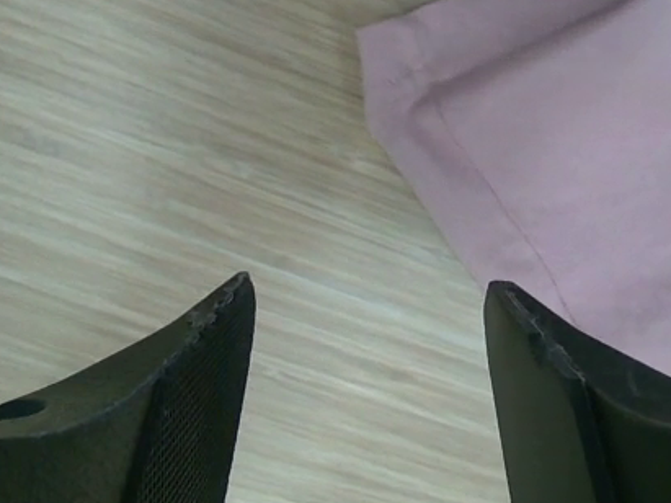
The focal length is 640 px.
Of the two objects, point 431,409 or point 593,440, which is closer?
point 593,440

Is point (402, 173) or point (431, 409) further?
point (431, 409)

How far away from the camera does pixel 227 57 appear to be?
217mm

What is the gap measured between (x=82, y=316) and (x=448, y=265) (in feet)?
0.452

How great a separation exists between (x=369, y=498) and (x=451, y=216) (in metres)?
0.127

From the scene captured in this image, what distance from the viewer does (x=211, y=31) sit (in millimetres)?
214

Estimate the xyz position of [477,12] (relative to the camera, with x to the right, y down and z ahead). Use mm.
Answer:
(47, -80, 207)

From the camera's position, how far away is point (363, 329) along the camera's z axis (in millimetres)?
247

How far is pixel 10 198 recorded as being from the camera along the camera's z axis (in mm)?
234

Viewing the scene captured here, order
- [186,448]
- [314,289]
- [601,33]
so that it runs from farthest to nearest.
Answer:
[314,289] > [601,33] > [186,448]

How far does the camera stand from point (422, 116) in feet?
0.716

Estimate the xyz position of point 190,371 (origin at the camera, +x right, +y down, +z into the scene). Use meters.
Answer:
(-0.022, 0.018, 0.100)

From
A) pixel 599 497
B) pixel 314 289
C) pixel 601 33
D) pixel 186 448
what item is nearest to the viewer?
pixel 599 497

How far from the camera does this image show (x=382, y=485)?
0.884ft

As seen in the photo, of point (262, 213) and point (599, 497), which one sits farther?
point (262, 213)

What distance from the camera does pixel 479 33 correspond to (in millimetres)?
208

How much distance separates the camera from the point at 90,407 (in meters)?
0.081

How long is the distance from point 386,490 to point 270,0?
0.645 ft

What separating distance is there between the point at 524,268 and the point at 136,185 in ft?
0.469

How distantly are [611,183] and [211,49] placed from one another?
14.9 centimetres

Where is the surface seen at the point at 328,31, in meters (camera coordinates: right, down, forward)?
(-0.002, -0.074, 0.212)

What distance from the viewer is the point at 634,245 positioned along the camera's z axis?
0.763ft

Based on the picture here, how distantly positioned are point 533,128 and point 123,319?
166mm
